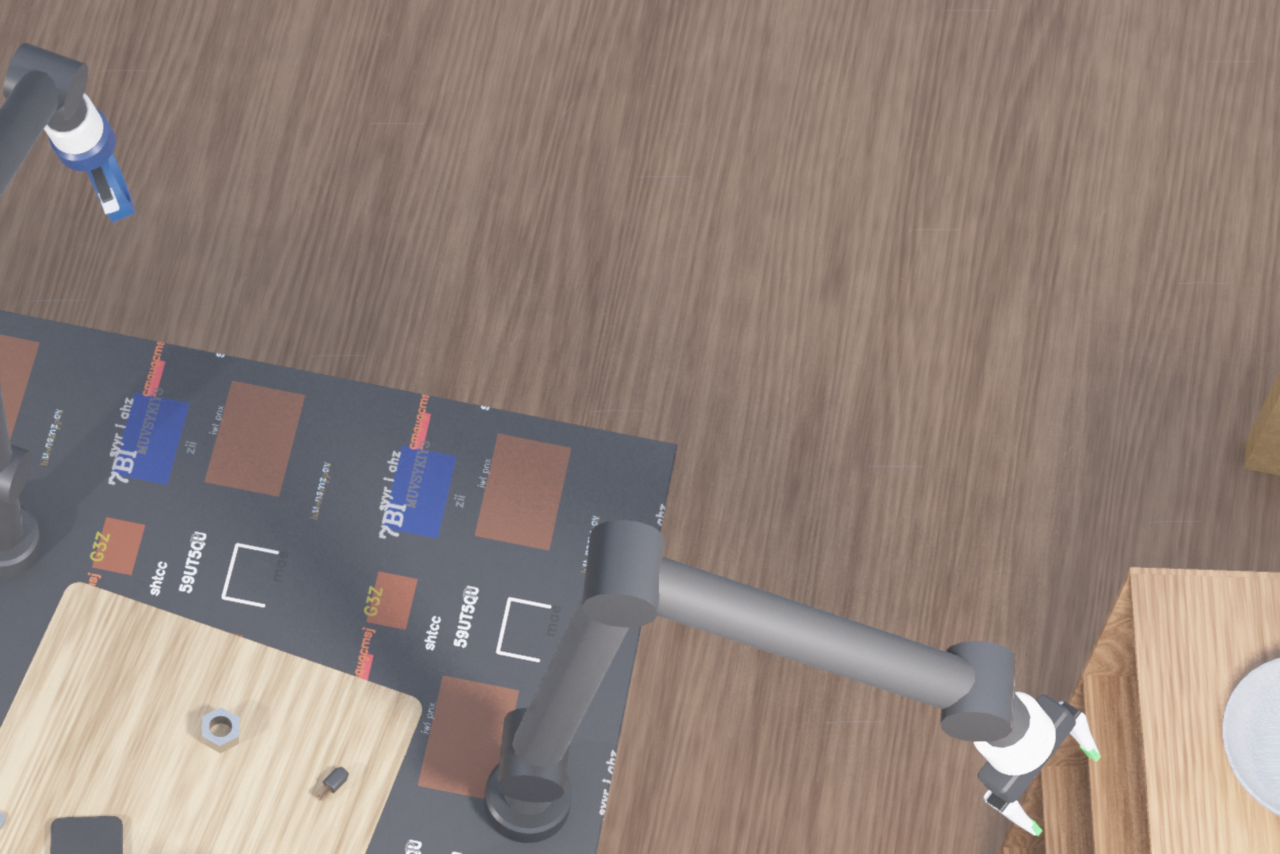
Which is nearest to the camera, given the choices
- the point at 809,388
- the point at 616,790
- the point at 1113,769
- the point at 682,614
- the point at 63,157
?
the point at 682,614

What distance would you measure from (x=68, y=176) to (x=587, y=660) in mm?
1909

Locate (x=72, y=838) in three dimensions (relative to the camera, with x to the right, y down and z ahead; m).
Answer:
(-0.586, 0.425, 3.684)

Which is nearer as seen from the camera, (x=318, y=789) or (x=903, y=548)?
(x=318, y=789)

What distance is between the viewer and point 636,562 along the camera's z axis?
3.23 meters

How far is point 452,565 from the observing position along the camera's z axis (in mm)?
3880

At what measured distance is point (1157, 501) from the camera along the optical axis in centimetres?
492.2

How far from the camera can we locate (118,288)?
16.222 feet

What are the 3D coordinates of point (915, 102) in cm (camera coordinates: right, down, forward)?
(40.2, -47.4, 520.6)

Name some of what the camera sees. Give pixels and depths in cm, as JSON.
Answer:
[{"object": "plug", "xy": [332, 783], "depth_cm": 373.0}]

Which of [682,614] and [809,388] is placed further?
[809,388]

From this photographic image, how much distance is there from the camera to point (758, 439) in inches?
193.52

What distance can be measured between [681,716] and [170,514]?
1041mm

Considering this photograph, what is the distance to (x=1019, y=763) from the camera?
11.411 feet

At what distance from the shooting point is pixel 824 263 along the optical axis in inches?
199.24

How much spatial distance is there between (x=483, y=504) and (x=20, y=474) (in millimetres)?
527

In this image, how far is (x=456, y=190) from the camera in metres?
5.07

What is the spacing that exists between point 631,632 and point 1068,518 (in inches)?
47.30
